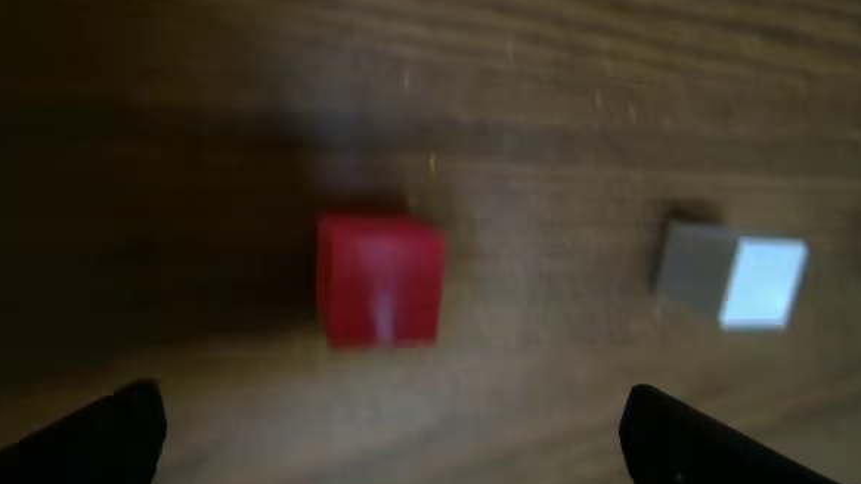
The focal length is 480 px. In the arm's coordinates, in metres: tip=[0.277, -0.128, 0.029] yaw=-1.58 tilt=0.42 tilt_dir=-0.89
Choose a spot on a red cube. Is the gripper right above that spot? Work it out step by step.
Red cube: at (378, 279)
Going straight down, the gripper lands at: (347, 332)
Offset right in the picture ≈ 0.003 m
Offset up in the picture ≈ 0.023 m
Picture right, in the arm's axes = (cos(yaw), sin(yaw)) = (cos(-1.58), sin(-1.58)) = (-0.009, -1.000)
Picture up, in the arm's axes = (-sin(yaw), cos(yaw)) = (1.000, -0.009)
Move = offset right × picture right + offset up × picture up = 0.003 × (-0.009, -1.000) + 0.023 × (1.000, -0.009) = (0.023, -0.003) m
Goal = tip + move = (0.277, -0.128) + (0.023, -0.003) = (0.300, -0.131) m
Distance to move = √(0.023² + (-0.003)²) = 0.023 m
Lined up (within 0.02 m)? 0.023 ≥ 0.02, so no
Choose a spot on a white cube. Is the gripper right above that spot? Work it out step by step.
White cube: at (734, 272)
Going straight down, the gripper lands at: (347, 332)
Offset right in the picture ≈ 0.107 m
Offset up in the picture ≈ 0.018 m
Picture right, in the arm's axes = (cos(yaw), sin(yaw)) = (cos(-1.58), sin(-1.58)) = (-0.009, -1.000)
Picture up, in the arm's axes = (-sin(yaw), cos(yaw)) = (1.000, -0.009)
Move = offset right × picture right + offset up × picture up = 0.107 × (-0.009, -1.000) + 0.018 × (1.000, -0.009) = (0.017, -0.107) m
Goal = tip + move = (0.277, -0.128) + (0.017, -0.107) = (0.294, -0.235) m
Distance to move = √(0.017² + (-0.107)²) = 0.108 m
Lined up (within 0.02 m)? 0.108 ≥ 0.02, so no
